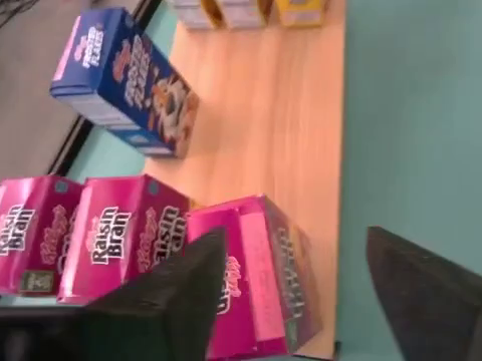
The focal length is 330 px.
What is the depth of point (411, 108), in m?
0.32
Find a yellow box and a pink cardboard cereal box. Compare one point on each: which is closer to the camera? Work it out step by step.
Yellow box: at (297, 15), depth: about 31.7 cm
Pink cardboard cereal box: at (130, 219), depth: about 17.1 cm
Comparison: 17.1 < 31.7
Closer to the camera: pink cardboard cereal box
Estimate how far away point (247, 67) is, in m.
0.34
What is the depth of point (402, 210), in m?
0.29
